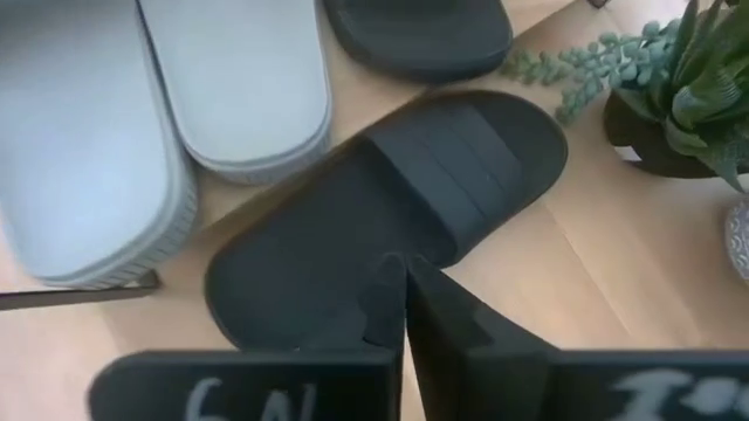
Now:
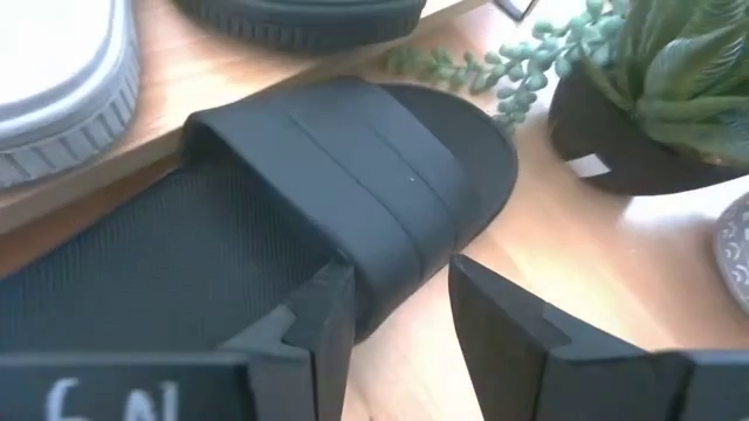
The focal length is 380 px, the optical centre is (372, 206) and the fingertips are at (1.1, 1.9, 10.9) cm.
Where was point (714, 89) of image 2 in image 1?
[720, 115]
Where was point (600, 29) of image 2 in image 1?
[649, 54]
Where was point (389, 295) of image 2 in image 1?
[466, 244]
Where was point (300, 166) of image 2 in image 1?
[426, 166]
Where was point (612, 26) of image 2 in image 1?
[657, 55]
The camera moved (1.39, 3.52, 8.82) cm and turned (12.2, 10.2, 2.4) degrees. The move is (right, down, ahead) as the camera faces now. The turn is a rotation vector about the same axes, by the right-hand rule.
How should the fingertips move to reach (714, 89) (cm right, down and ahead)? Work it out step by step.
In image 1: (720, 115)
Lens distortion: small
Corrected for the turn = (720, 115) rotated by (-12.2, -10.2, -2.4) degrees = (603, 193)
Parallax in x = 603 - 714 = -111 px
Pixels from centre = 603 - 372 = 231 px
Depth = (focal length * move right - pixels from centre * move ahead) / parallax = (380 * 1.39 - 231 * 8.82) / (-111) = (528.2 - 2037.42) / (-111) = -1509.22 / (-111) = 13.6 cm
Right of the camera ~ 12.4 cm
Down from the camera ~ -4.3 cm
Offset = (right, down, depth) - fingertips = (12.4, -4.3, 13.6) - (1.1, 1.9, 10.9) = (11.3, -6.2, 2.7) cm
Between the fingers? no
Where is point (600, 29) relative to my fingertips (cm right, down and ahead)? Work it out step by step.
In image 1: (649, 54)
Lens distortion: small
Corrected for the turn = (649, 54) rotated by (-12.2, -10.2, -2.4) degrees = (541, 144)
Parallax in y = 144 - 29 = 115 px
Pixels from centre = 144 - 206 = -62 px
Depth = (focal length * move down - pixels from centre * move ahead) / parallax = (380 * 3.52 - (-62) * 8.82) / 115 = (1337.6 - (-546.84)) / 115 = 1884.44 / 115 = 16.4 cm
Right of the camera ~ 10.0 cm
Down from the camera ~ -7.8 cm
Offset = (right, down, depth) - fingertips = (10.0, -7.8, 16.4) - (1.1, 1.9, 10.9) = (8.9, -9.7, 5.5) cm
Between the fingers? no
